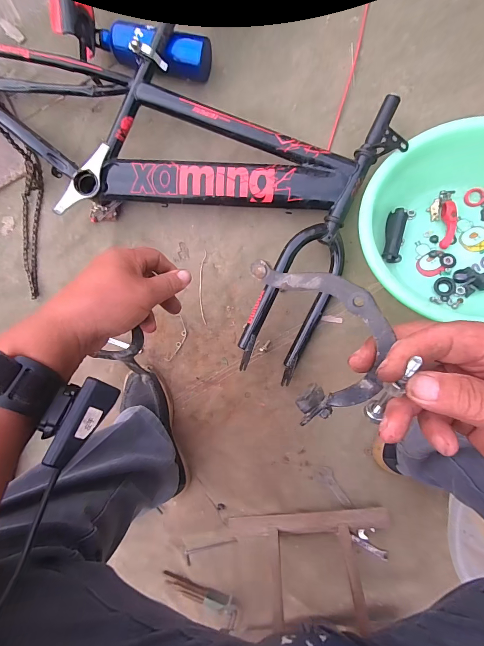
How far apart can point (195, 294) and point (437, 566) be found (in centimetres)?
73.5

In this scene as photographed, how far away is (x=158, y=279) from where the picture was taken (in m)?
0.306

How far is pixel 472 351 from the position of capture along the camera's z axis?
0.174m

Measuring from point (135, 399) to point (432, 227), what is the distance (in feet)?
2.221

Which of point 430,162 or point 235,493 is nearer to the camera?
point 430,162

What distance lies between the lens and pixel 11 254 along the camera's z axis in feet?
2.249

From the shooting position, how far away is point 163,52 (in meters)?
0.589

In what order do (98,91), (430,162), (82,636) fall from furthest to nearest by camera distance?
(98,91) > (430,162) > (82,636)

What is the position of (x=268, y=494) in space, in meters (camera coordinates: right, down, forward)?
(0.055, 0.354, 0.666)

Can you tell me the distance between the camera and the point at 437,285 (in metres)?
0.604

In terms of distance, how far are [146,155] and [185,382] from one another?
480mm

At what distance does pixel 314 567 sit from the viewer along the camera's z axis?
0.657 m

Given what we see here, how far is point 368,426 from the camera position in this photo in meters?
0.651

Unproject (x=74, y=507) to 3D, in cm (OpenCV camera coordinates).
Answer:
(-19.1, 20.9, 36.7)

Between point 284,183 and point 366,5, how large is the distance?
1.341 feet

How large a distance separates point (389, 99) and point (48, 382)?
695mm

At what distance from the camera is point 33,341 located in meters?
0.236

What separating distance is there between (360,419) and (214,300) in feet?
1.256

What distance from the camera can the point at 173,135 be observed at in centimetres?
67.0

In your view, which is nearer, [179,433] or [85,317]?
[85,317]

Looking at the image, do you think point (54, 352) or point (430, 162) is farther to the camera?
point (430, 162)

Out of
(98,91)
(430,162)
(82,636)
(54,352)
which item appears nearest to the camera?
(54,352)

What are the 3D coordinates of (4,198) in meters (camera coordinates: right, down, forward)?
(-0.513, -0.268, 0.697)
